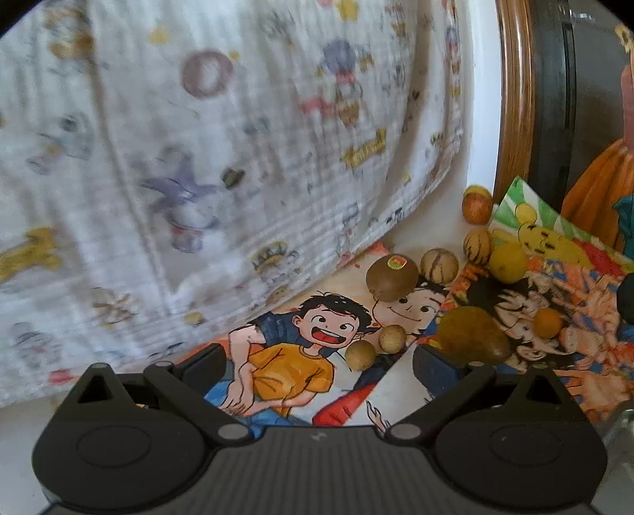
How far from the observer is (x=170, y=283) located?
7.44 inches

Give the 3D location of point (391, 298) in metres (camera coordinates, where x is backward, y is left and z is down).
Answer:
(-0.317, -0.079, 0.026)

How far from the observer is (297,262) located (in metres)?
0.270

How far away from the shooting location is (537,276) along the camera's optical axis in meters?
0.346

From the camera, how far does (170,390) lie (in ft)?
0.243

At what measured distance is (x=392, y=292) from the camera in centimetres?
31.4

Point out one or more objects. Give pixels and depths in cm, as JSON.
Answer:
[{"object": "stickered kiwi", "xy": [391, 278], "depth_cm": 30.9}, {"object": "brown oval fruit", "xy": [474, 335], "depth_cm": 22.3}, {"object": "lemon", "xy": [507, 262], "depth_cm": 32.7}, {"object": "apple", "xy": [478, 208], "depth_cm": 48.8}]

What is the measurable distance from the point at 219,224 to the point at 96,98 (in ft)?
0.416

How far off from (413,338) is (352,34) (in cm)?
30.0

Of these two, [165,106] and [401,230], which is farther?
[401,230]

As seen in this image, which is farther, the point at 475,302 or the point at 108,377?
the point at 475,302

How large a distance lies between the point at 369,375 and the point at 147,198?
22.0cm

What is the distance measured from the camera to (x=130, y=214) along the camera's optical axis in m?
0.155

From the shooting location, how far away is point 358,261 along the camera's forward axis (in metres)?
0.378

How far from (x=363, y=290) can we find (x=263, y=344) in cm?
13.7

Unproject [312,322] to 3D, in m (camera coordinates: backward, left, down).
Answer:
(-0.304, 0.008, 0.050)

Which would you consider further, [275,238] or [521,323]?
[521,323]

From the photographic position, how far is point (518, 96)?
0.413 meters
